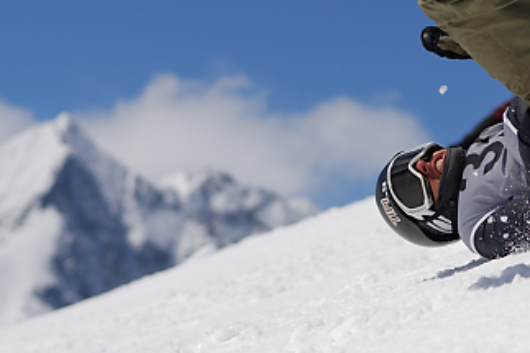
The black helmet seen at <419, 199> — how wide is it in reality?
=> about 0.23 m
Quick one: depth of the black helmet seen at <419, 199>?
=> about 2.93 m
